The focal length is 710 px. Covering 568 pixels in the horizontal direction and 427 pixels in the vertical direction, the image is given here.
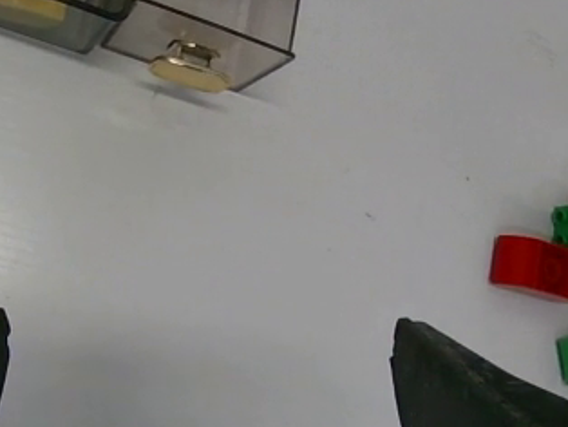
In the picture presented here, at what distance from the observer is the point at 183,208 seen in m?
0.369

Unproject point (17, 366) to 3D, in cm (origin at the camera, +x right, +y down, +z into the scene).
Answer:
(-12.6, 7.2, 32.3)

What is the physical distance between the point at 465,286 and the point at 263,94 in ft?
0.571

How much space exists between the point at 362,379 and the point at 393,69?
0.185 meters

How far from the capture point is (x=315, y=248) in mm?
403

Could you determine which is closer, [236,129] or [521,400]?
[521,400]

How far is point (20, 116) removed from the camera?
335mm

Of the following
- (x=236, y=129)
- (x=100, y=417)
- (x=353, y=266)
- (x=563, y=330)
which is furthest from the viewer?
(x=563, y=330)

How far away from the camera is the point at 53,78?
1.131 ft

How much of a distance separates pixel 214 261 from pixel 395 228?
11.7cm

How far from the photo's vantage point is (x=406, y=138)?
439 millimetres

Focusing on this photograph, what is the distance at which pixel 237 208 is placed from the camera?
1.257 ft

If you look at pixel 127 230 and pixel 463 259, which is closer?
pixel 127 230

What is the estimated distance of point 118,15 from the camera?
0.975ft

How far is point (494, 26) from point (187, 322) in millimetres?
283

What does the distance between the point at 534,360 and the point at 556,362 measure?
1.9 cm

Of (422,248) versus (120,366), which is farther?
(422,248)

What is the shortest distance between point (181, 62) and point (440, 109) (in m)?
0.188

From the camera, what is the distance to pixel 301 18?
1.359ft

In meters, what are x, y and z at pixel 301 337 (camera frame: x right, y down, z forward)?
(0.009, 0.069, 0.393)

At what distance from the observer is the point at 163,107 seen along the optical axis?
0.369 meters

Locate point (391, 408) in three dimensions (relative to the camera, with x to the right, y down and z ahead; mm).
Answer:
(62, 114, 416)

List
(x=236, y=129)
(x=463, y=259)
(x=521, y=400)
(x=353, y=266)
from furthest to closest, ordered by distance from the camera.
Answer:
(x=463, y=259)
(x=353, y=266)
(x=236, y=129)
(x=521, y=400)
